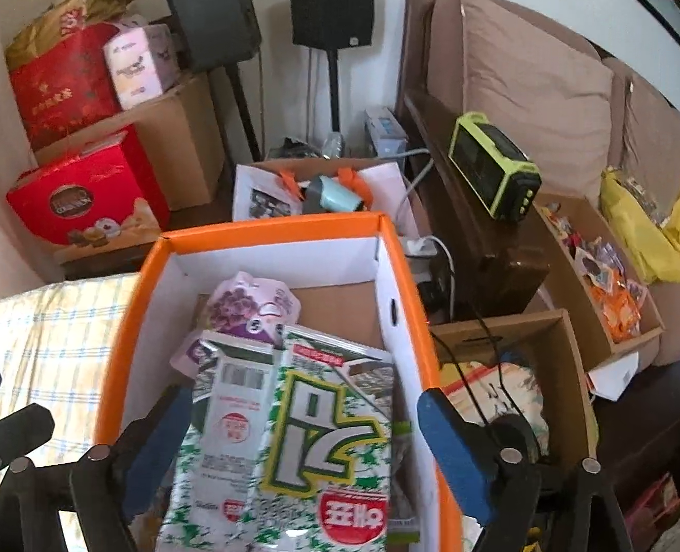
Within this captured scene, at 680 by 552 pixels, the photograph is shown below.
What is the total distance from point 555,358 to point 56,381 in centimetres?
56.9

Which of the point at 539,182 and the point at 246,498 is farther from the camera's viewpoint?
the point at 539,182

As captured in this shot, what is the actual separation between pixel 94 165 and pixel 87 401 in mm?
418

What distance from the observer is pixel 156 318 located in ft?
0.644

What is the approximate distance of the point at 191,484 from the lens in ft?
0.384

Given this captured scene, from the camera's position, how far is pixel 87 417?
7.19 inches

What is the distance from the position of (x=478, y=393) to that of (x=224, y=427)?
33.2 cm

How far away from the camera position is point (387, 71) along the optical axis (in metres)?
0.785

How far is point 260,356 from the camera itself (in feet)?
0.612

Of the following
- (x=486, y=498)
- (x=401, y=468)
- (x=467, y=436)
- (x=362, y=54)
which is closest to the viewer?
(x=486, y=498)

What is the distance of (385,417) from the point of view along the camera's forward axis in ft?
0.548

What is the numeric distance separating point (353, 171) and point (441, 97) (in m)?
0.340

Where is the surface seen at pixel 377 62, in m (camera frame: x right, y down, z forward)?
(0.125, -0.621, 0.764)

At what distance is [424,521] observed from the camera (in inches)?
5.03

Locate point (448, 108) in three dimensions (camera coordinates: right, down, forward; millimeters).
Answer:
(269, -407, 657)

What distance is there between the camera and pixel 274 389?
17.0 centimetres

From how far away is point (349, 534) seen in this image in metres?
0.113

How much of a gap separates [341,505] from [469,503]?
87 millimetres

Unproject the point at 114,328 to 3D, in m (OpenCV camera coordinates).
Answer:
(-0.211, 0.047, 0.240)

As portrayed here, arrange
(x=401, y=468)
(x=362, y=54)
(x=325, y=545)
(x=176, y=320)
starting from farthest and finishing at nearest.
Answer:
(x=362, y=54) → (x=176, y=320) → (x=401, y=468) → (x=325, y=545)

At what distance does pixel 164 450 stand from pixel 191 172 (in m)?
0.608

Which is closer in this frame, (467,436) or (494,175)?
(467,436)

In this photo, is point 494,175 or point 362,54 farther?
point 362,54
